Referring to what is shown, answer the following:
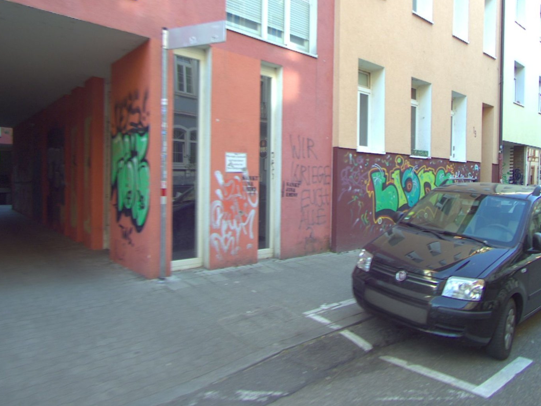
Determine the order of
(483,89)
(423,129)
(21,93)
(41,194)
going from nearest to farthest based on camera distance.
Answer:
1. (21,93)
2. (423,129)
3. (41,194)
4. (483,89)

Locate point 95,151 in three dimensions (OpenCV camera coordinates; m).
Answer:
(-3.21, -0.91, 7.19)

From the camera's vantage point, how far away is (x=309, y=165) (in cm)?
716

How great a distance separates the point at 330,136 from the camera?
7483mm

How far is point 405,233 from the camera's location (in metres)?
4.29

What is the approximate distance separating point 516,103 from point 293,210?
10.9 m

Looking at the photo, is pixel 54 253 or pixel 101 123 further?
pixel 101 123

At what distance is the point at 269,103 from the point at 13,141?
477 inches

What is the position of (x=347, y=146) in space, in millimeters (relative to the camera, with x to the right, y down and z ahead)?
(1512, -1067, 7588)

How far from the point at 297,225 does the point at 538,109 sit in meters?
13.2

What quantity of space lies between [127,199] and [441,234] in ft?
14.2

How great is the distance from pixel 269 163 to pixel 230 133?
110 cm

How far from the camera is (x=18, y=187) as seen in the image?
1372 centimetres

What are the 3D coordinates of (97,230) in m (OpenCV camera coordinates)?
(-3.19, 0.48, 7.29)

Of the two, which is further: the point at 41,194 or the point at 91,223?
the point at 41,194

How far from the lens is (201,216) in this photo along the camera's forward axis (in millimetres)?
6001

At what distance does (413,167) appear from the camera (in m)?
9.15

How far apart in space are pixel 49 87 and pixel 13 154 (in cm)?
808

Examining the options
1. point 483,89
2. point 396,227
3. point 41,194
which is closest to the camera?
point 396,227

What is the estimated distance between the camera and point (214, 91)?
5.79 meters

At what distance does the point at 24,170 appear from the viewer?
12.8 m

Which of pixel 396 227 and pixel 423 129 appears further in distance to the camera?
pixel 423 129

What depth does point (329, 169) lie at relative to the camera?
296 inches
